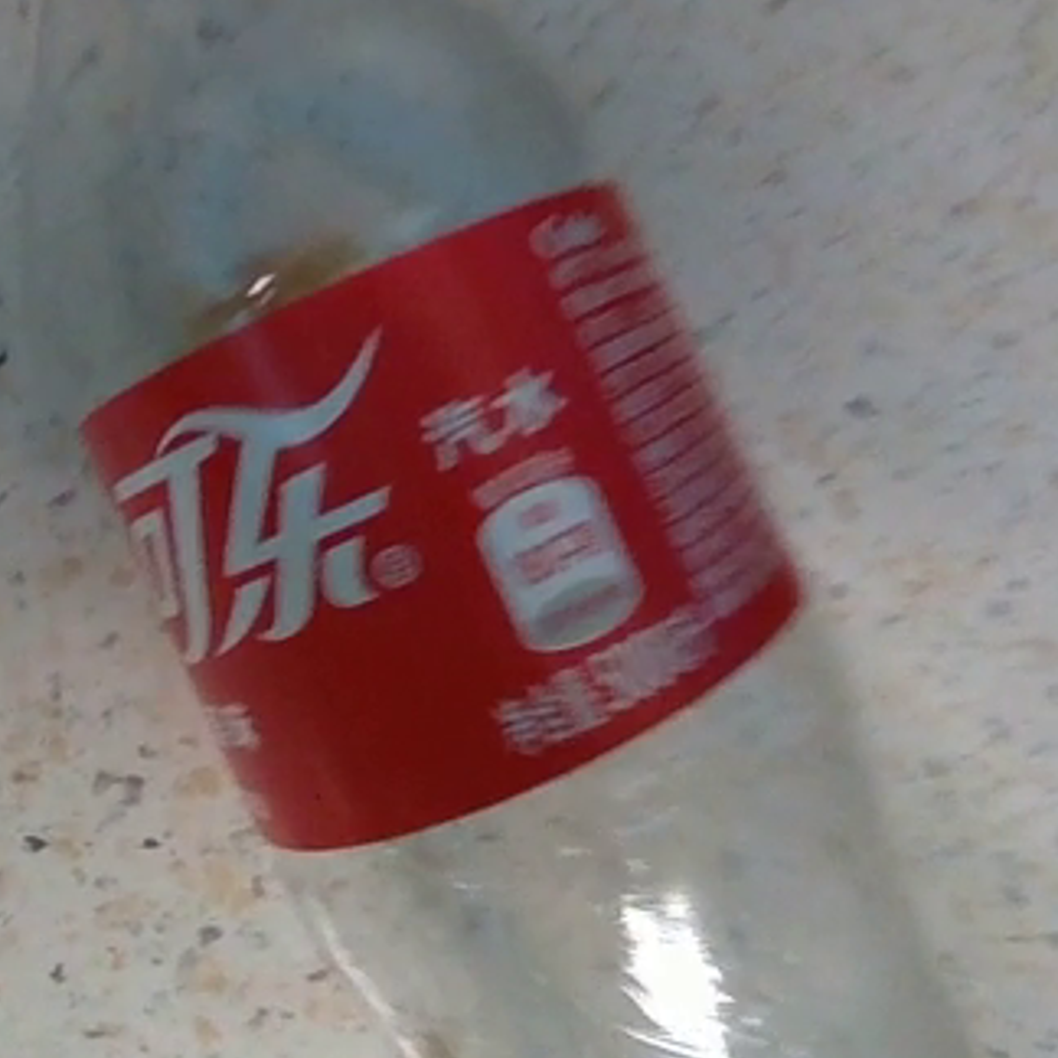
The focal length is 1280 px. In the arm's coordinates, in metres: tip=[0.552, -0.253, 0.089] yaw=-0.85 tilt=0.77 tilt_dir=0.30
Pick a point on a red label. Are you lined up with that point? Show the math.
Red label: pixel (455, 537)
Spot straight below the gripper: (401, 818)
Offset right in the image ≈ 0.003 m
Offset up in the image ≈ 0.023 m
Image right, in the arm's axes = (cos(yaw), sin(yaw)) = (cos(-0.85), sin(-0.85)) = (0.660, -0.751)
Image up, in the arm's axes = (-sin(yaw), cos(yaw)) = (0.751, 0.660)
Move = offset right × image right + offset up × image up = 0.003 × (0.660, -0.751) + 0.023 × (0.751, 0.660) = (0.019, 0.013) m
New position = tip + move = (0.552, -0.253) + (0.019, 0.013) = (0.571, -0.240) m
Distance to move = √(0.019² + 0.013²) = 0.023 m
Lined up (within 0.02 m)? 0.023 ≥ 0.02, so no
